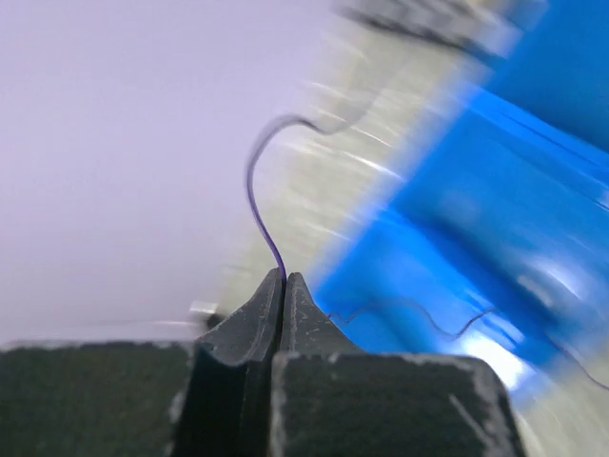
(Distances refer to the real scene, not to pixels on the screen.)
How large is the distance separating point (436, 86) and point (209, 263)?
0.553 meters

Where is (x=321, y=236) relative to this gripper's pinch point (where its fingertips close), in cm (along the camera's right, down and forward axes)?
(3.6, -0.8, 48.1)

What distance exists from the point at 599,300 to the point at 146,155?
62.6cm

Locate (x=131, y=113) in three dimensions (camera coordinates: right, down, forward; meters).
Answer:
(-0.255, -0.174, 0.550)

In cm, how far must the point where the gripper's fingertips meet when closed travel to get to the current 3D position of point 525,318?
32.3

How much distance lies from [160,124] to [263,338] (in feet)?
1.900

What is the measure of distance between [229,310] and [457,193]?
50.7 cm

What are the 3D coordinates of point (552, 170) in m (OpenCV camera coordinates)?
(0.272, -0.065, 0.402)

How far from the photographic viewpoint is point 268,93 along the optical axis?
2.166 feet

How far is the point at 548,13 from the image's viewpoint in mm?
372

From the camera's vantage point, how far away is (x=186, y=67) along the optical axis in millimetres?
558

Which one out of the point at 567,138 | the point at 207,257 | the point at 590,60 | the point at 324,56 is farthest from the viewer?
the point at 207,257

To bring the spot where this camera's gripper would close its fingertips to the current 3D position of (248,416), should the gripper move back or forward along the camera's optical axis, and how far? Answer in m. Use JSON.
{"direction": "back", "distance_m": 0.089}

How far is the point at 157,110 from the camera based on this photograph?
0.569m

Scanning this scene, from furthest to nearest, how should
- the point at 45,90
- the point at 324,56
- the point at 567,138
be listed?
the point at 324,56 > the point at 45,90 > the point at 567,138

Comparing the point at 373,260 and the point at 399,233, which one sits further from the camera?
the point at 373,260

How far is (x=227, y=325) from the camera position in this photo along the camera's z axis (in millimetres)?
88

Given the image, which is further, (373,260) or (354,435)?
(373,260)

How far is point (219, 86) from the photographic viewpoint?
60.3 cm

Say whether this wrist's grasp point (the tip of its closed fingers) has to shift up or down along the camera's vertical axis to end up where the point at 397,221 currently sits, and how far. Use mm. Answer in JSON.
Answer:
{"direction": "up", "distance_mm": 28}

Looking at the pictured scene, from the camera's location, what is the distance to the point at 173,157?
2.055ft

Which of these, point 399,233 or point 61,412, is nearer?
point 61,412

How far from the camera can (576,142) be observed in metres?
0.305

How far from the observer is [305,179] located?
2.204 feet

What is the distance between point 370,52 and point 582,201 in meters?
0.386

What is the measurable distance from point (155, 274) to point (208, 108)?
34.4cm

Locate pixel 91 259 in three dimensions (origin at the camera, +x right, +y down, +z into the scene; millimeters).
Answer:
(-368, 50, 643)
